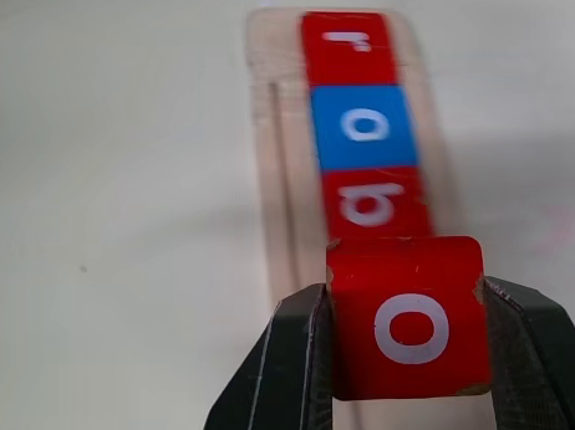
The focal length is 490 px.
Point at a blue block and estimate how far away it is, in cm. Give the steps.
Position in the image: (361, 122)
Edge pixels: (315, 129), (410, 124)
Span in pixels = √((410 - 315)² + (129 - 124)²) = 95 px
True span ≈ 3.1 cm
Depth = focal length × true span / span in pixels = 490 × 3.1 / 95 = 16.0 cm
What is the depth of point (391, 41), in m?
0.168
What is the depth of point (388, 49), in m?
0.167
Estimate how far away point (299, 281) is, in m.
0.143
